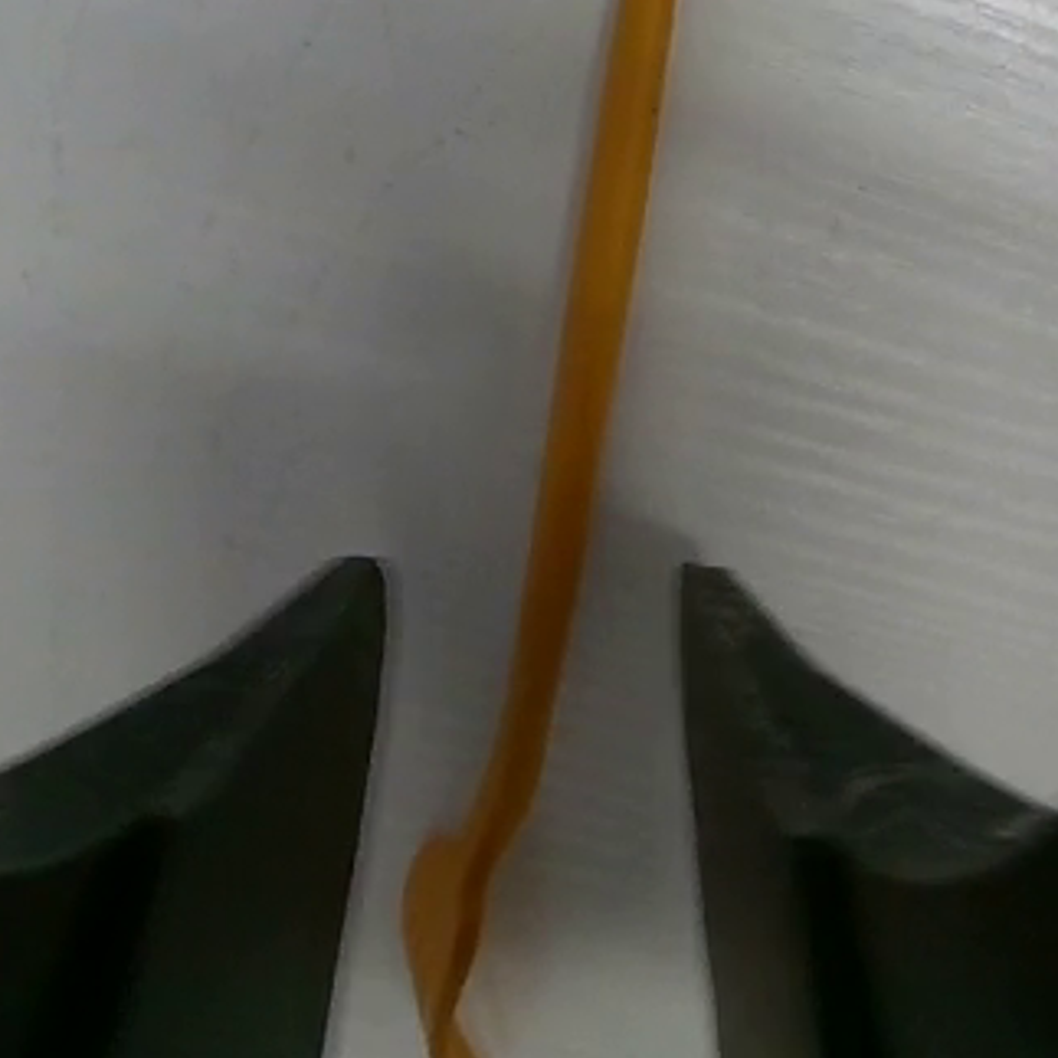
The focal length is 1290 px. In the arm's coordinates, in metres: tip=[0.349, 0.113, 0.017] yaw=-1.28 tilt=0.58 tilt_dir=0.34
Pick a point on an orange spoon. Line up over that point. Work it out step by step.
Orange spoon: pixel (450, 876)
Where the gripper would land: (532, 573)
Error right in the picture ~ -0.013 m
Error up in the picture ~ -0.045 m
Picture right, in the arm's axes = (cos(yaw), sin(yaw)) = (cos(-1.28), sin(-1.28)) = (0.287, -0.958)
Picture up, in the arm's axes = (-sin(yaw), cos(yaw)) = (0.958, 0.287)
Move = error right * picture right + error up * picture up = -0.013 * (0.287, -0.958) + (-0.045) * (0.958, 0.287) = (-0.047, 0.000) m
Target = tip + move = (0.349, 0.113) + (-0.047, 0.000) = (0.302, 0.113) m
Distance to move = sqrt((-0.047)**2 + 0.000**2) = 0.047 m
Lined up before moving (within 0.02 m)? 0.047 >= 0.02, so no
